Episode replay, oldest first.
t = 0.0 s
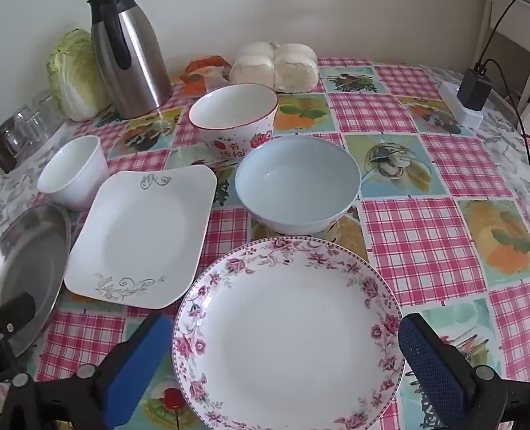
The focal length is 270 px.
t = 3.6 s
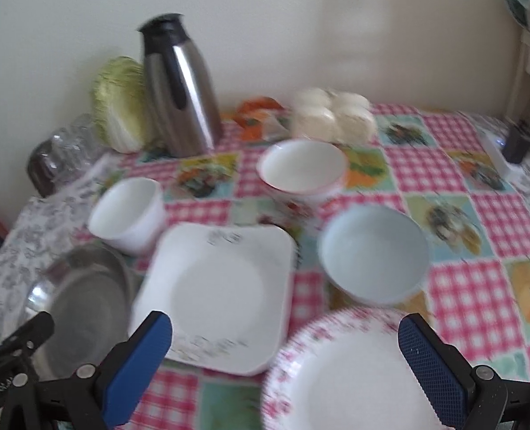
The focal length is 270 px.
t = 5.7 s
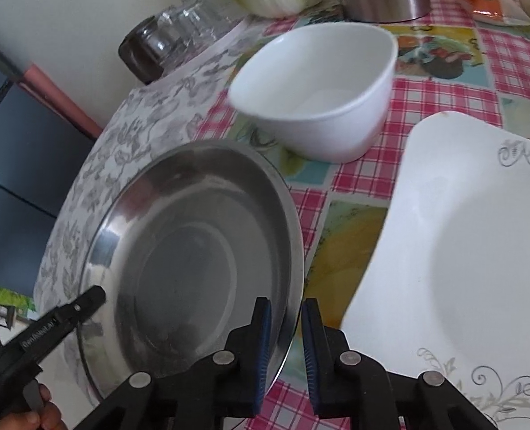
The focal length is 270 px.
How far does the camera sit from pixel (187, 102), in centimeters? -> 33.9 cm
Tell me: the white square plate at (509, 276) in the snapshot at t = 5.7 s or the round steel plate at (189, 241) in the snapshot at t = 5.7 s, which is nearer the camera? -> the white square plate
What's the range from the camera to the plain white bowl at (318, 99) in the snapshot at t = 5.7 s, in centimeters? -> 22.2 cm
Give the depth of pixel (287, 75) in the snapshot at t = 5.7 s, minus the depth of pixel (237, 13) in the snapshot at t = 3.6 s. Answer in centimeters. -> -25.5 cm
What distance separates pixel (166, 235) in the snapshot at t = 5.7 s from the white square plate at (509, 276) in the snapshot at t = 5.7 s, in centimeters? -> 25.2 cm
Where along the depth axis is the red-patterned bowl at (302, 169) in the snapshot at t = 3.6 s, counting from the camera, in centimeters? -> 39.5 cm
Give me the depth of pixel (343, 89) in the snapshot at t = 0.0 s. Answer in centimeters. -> 44.4 cm
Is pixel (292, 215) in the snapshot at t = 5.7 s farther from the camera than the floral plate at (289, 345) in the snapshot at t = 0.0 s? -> nope
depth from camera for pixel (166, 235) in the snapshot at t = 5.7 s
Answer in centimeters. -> 22.8 cm
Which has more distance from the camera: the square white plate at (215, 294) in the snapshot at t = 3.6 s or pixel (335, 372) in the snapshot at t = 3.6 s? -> the square white plate at (215, 294) in the snapshot at t = 3.6 s
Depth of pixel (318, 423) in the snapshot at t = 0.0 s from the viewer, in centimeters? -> 15.7 cm
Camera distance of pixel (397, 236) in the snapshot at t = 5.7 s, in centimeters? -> 12.4 cm
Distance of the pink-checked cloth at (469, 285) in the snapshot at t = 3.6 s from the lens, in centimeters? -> 24.8 cm
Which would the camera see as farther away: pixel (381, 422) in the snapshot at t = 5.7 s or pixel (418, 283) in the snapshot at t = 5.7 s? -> pixel (418, 283) in the snapshot at t = 5.7 s
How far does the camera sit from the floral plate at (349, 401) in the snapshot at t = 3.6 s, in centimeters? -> 19.5 cm
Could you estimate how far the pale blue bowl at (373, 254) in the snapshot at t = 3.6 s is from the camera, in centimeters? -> 27.5 cm
